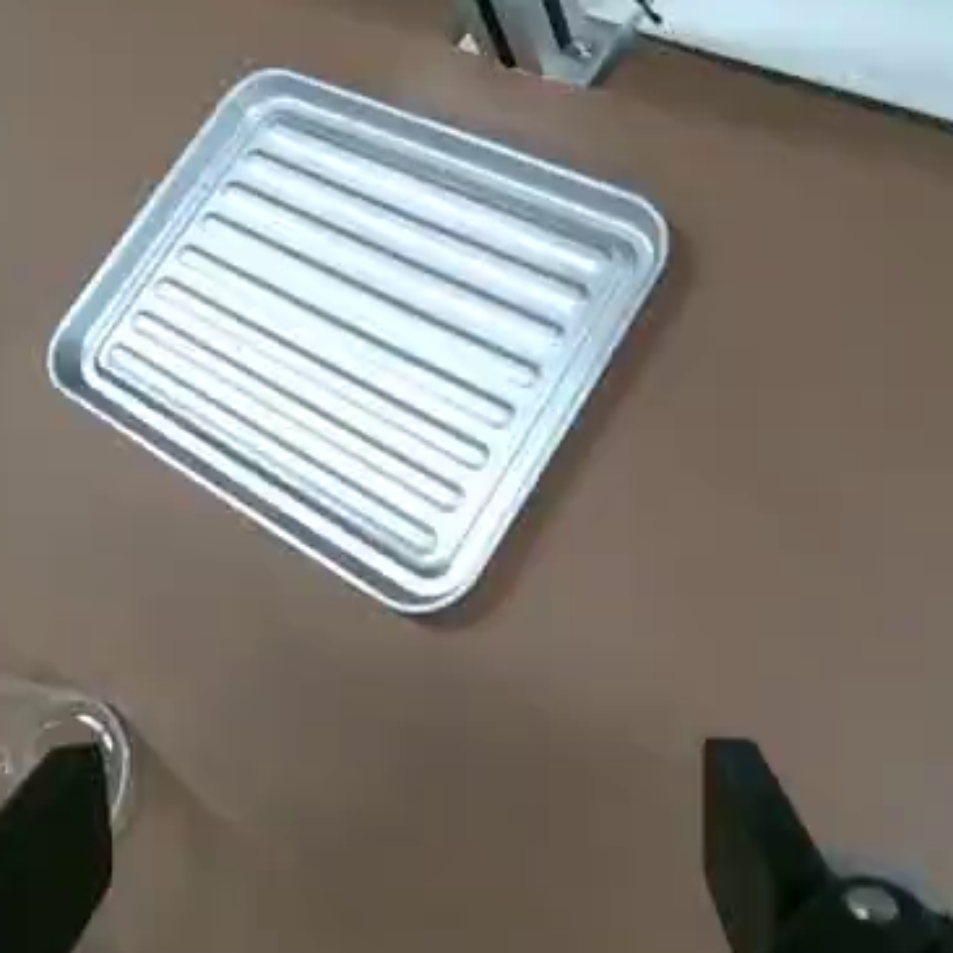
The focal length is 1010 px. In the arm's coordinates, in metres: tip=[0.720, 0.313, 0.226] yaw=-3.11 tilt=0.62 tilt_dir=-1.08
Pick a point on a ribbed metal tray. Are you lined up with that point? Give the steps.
Ribbed metal tray: pixel (358, 316)
Going straight down, the gripper lands at: (643, 804)
Offset right in the picture ≈ -0.114 m
Offset up in the picture ≈ 0.211 m
Picture right, in the arm's axes = (cos(yaw), sin(yaw)) = (cos(-3.11), sin(-3.11)) = (-1.000, -0.032)
Picture up, in the arm's axes = (-sin(yaw), cos(yaw)) = (0.032, -1.000)
Move = offset right × picture right + offset up × picture up = -0.114 × (-1.000, -0.032) + 0.211 × (0.032, -1.000) = (0.121, -0.207) m
Target = tip + move = (0.720, 0.313) + (0.121, -0.207) = (0.841, 0.106) m
Length of the move = √(0.121² + (-0.207)²) = 0.240 m
Lined up (within 0.02 m)? 0.240 ≥ 0.02, so no
